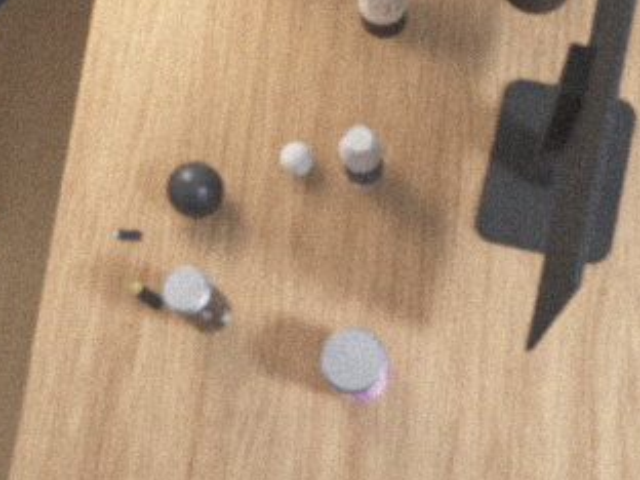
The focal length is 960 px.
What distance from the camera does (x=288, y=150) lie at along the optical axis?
1191 mm

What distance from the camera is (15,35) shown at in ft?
7.771

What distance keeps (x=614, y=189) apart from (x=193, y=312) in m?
0.528

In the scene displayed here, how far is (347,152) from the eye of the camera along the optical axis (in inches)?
44.31

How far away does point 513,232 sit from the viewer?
3.818 feet

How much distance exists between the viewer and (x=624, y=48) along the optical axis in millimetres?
736

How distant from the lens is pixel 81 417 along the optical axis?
1167 millimetres

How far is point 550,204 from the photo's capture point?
1169mm

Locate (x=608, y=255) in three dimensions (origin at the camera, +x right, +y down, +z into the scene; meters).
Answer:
(0.349, 0.018, 1.146)

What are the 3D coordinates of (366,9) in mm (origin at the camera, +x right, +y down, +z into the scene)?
(58, -283, 1202)

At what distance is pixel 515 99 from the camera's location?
3.967ft

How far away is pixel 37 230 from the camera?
87.92 inches

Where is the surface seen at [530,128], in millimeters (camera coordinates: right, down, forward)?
(263, -140, 1197)
